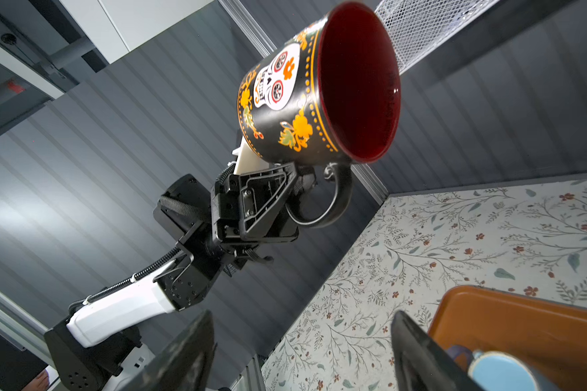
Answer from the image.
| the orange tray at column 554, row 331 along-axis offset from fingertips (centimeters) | 11.9 |
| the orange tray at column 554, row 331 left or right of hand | right |
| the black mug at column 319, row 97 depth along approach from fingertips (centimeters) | 8.5 |
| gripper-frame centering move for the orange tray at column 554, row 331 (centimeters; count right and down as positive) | (32.9, 19.1) |
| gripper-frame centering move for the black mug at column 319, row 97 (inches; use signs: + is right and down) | (0.5, -3.0) |
